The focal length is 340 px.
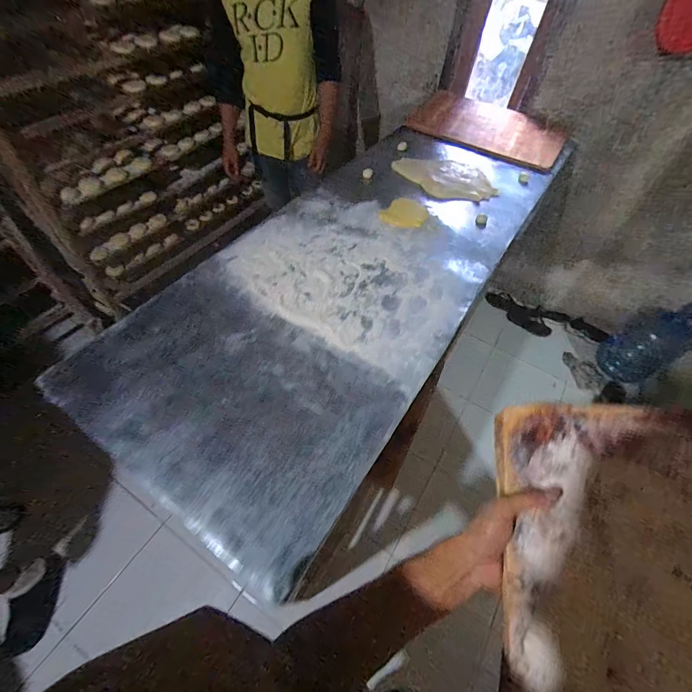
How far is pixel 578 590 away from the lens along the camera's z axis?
335mm

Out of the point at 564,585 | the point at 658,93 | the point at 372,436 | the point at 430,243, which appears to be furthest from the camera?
the point at 658,93

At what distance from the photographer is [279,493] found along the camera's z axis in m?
0.581

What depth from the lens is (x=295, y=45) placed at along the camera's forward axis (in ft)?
4.419

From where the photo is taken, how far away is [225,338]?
733 mm

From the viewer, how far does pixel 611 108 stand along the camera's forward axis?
1.442m

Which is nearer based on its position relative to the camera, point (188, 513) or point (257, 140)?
point (188, 513)

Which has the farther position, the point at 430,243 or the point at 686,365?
the point at 686,365

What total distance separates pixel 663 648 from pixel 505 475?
0.178 metres

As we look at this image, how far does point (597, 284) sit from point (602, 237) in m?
0.229

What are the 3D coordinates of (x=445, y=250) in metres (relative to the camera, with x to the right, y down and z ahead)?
(0.278, -0.265, 0.958)

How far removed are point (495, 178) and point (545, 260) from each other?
2.805 feet

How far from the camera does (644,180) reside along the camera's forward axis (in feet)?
4.907

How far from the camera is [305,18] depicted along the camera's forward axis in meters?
1.308

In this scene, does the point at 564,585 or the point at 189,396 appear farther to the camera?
the point at 189,396

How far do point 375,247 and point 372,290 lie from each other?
161 mm

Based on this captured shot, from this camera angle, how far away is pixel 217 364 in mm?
703

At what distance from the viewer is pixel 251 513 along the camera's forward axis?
0.560 m

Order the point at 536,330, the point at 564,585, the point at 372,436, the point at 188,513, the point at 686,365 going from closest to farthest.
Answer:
the point at 564,585 → the point at 188,513 → the point at 372,436 → the point at 686,365 → the point at 536,330

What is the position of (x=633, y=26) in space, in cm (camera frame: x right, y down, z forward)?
(107.7, -119.9, 128.8)

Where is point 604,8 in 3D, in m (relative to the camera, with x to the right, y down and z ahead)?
(0.988, -1.289, 1.310)

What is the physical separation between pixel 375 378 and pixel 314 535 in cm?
30.2

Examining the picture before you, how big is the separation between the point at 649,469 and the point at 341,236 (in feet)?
2.715
